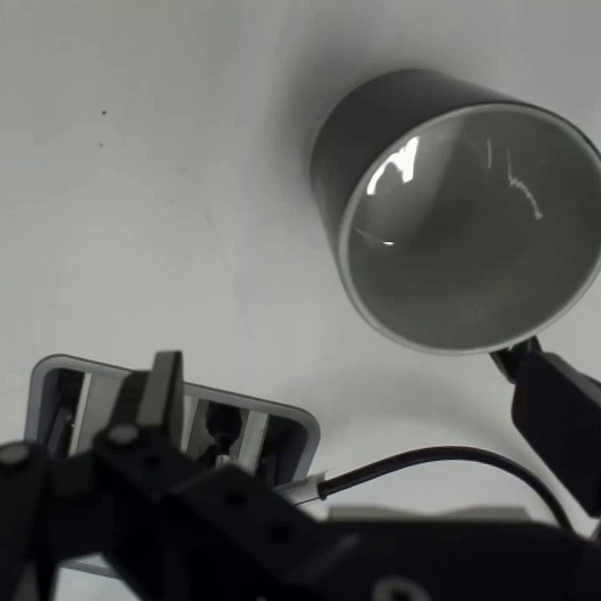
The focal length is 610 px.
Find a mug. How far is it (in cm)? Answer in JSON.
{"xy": [467, 224], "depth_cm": 25.6}
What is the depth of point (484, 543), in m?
0.092
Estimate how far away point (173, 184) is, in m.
0.281
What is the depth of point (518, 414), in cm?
16.2
